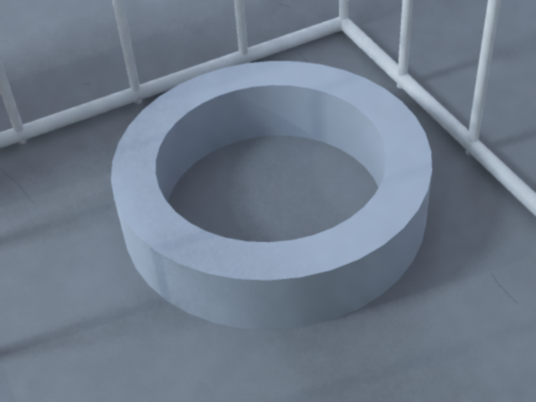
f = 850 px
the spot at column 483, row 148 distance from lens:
12 inches
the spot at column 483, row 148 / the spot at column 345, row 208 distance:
2 inches
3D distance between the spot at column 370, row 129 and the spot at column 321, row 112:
1 inch
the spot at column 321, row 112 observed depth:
12 inches
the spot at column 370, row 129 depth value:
12 inches
